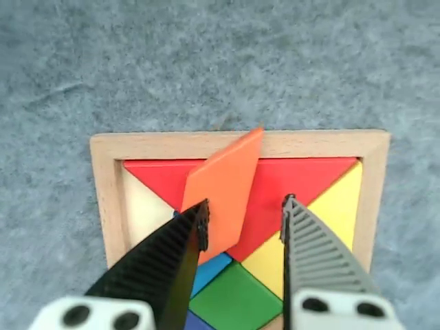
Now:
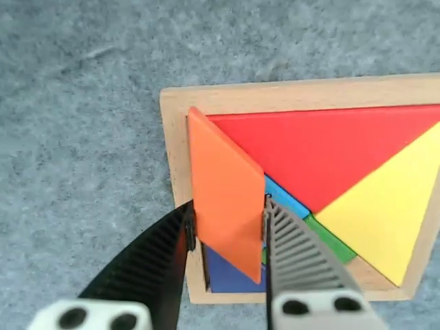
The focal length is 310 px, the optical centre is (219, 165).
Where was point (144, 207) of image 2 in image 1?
[91, 242]
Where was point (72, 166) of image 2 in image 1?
[25, 194]
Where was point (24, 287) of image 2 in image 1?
out of view
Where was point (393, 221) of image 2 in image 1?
hidden
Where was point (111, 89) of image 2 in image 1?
[73, 123]
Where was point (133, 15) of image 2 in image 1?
[103, 58]
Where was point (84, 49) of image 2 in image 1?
[54, 83]
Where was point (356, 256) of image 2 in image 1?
hidden
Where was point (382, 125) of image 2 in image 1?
[324, 182]
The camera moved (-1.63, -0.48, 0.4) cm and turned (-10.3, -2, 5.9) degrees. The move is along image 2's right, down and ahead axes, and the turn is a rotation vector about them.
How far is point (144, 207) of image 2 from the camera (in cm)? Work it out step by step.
Same point in image 1: (91, 242)
Lens distortion: small
With the camera's turn undone = (91, 242) rotated by (10.3, 2, -5.9) degrees = (113, 196)
Parallax in x = 113 - 144 = -31 px
Pixels from centre = 113 - 219 = -106 px
Depth = (focal length · move right - pixels from centre · move ahead) / parallax = (310 · (-1.63) - (-106) · 0.4) / (-31) = (-505.3 - (-42.4)) / (-31) = -462.9 / (-31) = 14.9 cm
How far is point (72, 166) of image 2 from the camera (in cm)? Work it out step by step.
Same point in image 1: (25, 194)
Lens distortion: small
With the camera's turn undone = (25, 194) rotated by (10.3, 2, -5.9) degrees = (42, 157)
Parallax in x = 42 - 72 = -30 px
Pixels from centre = 42 - 219 = -177 px
Depth = (focal length · move right - pixels from centre · move ahead) / parallax = (310 · (-1.63) - (-177) · 0.4) / (-30) = (-505.3 - (-70.8)) / (-30) = -434.5 / (-30) = 14.5 cm
